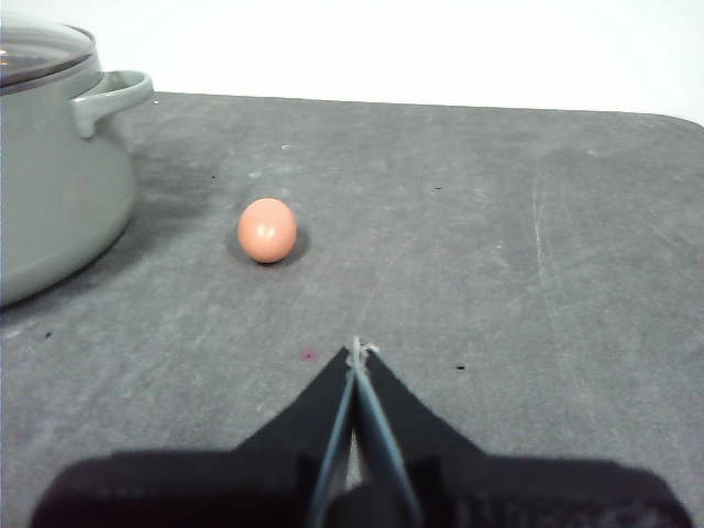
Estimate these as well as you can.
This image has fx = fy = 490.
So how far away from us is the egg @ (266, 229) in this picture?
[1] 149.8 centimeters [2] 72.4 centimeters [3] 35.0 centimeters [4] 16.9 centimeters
3
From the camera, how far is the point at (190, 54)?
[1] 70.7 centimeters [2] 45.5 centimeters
1
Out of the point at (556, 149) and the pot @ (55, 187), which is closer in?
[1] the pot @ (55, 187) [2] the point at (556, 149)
1
